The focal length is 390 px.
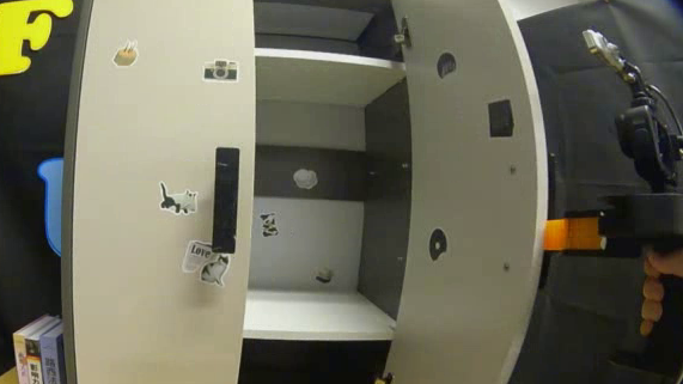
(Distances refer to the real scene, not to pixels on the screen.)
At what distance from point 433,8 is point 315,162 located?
1.531 ft

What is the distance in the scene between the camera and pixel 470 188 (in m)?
0.425

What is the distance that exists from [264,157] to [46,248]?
0.617m

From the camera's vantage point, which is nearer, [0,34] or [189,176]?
[189,176]

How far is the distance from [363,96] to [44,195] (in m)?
0.804

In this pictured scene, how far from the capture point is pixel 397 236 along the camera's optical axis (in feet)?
2.161

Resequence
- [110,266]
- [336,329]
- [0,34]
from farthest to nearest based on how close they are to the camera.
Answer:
1. [0,34]
2. [336,329]
3. [110,266]

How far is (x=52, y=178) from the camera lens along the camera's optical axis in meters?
0.736

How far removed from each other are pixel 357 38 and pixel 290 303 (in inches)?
25.59

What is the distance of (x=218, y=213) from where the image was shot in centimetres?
45.1

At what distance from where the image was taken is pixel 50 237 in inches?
28.79

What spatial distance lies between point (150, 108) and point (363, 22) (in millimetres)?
487

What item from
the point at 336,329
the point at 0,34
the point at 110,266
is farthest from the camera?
the point at 0,34

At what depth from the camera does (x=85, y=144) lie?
43.8cm

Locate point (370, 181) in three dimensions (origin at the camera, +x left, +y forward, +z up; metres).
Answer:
(-0.062, 0.812, 0.026)

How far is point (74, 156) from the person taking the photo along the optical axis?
1.419 ft

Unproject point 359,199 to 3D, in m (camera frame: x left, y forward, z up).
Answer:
(-0.040, 0.849, -0.017)

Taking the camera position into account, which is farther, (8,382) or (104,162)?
(8,382)

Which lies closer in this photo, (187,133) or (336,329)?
(187,133)

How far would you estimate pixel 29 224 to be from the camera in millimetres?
718

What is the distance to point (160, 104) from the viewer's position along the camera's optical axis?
0.471 m

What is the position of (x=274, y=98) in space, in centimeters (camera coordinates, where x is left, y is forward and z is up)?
(13.0, 79.4, 22.6)

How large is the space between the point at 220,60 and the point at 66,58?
62.2 cm
